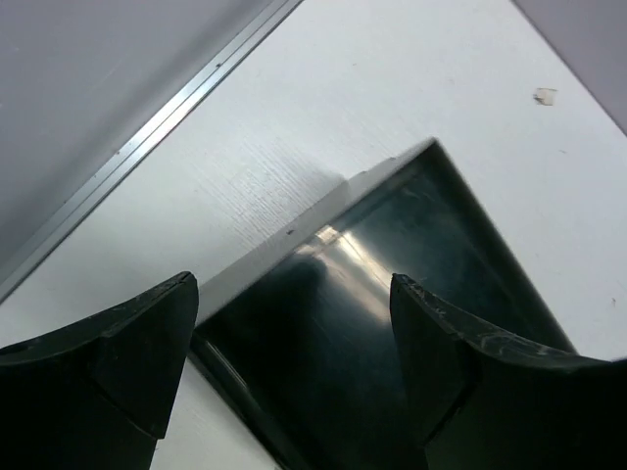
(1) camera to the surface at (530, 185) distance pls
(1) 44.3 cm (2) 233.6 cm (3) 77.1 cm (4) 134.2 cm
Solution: 1
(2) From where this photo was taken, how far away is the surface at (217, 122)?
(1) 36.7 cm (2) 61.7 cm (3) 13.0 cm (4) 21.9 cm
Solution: 1
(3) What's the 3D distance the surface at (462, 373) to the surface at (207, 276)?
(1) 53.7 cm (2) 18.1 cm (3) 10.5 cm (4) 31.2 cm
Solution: 4
